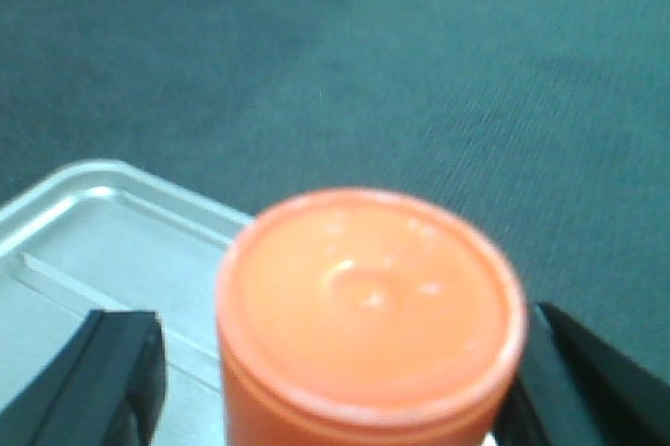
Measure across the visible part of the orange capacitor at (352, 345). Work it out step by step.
Actual size ≈ 3.9 cm
Opposite edges: (218, 345), (524, 345)
Size in pixels = 524 − 218 = 306 px
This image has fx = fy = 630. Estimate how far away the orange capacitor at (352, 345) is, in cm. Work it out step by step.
Distance = focal length × actual size ÷ size in pixels = 630 × 3.9 ÷ 306 = 8.0 cm
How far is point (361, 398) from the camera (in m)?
0.072
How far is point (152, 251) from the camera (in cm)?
20.3
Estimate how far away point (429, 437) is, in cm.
7.2
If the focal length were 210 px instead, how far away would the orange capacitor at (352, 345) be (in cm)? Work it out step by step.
Distance = focal length × actual size ÷ size in pixels = 210 × 3.9 ÷ 306 = 2.7 cm
